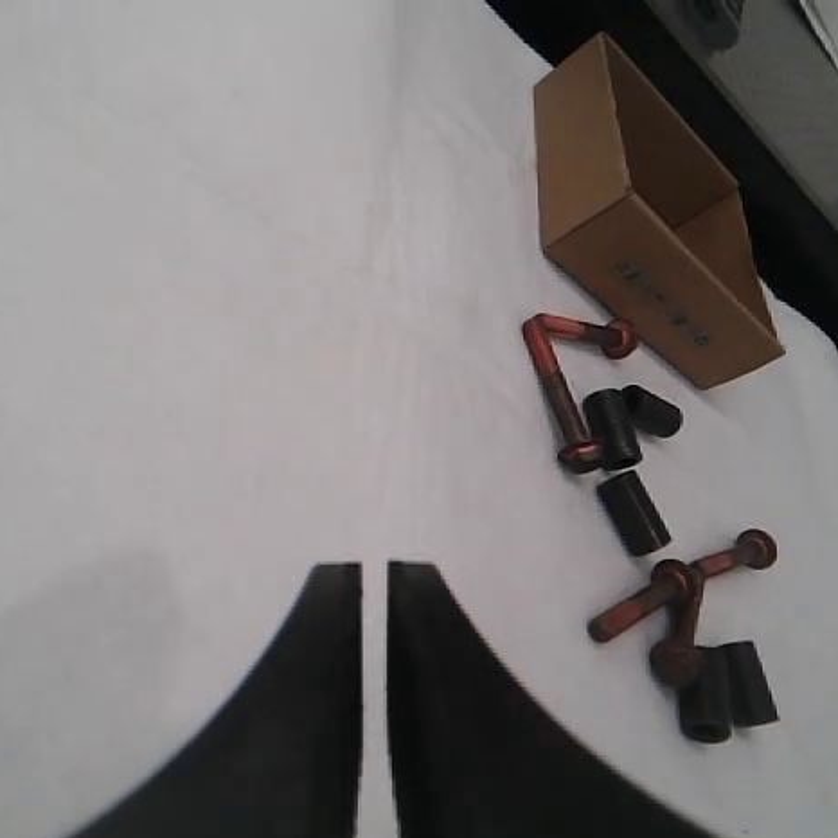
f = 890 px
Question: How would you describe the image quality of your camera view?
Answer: Soft, slightly blurry and low-contrast

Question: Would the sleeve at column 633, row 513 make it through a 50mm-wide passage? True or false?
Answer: true

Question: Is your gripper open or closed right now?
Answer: It's nearly closed, with only a narrow gap between the fingers.

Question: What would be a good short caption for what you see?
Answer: Reddish bolts and black cylinders beside a cardboard box

